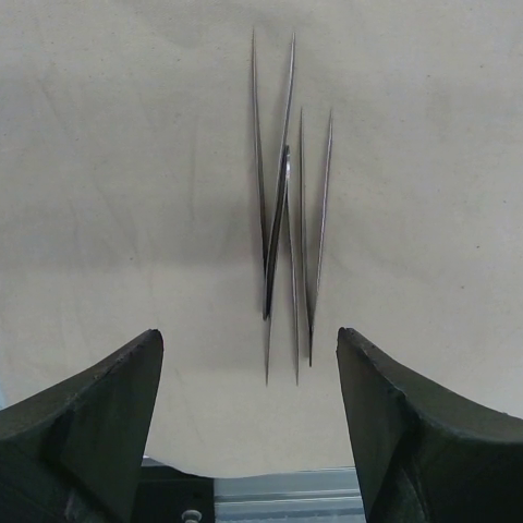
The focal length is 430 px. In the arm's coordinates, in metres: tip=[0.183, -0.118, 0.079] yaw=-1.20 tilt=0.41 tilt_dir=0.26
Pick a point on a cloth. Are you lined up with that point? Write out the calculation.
Cloth: at (88, 124)
Going straight down, the gripper lands at: (248, 257)
Offset right in the picture ≈ -0.067 m
Offset up in the picture ≈ 0.062 m
Picture right, in the arm's axes = (cos(yaw), sin(yaw)) = (cos(-1.20), sin(-1.20)) = (0.362, -0.932)
Picture up, in the arm's axes = (-sin(yaw), cos(yaw)) = (0.932, 0.362)
Move = offset right × picture right + offset up × picture up = -0.067 × (0.362, -0.932) + 0.062 × (0.932, 0.362) = (0.034, 0.085) m
Target = tip + move = (0.183, -0.118) + (0.034, 0.085) = (0.217, -0.033) m
Distance to move = √(0.034² + 0.085²) = 0.092 m
Lined up (within 0.02 m)? 0.092 ≥ 0.02, so no
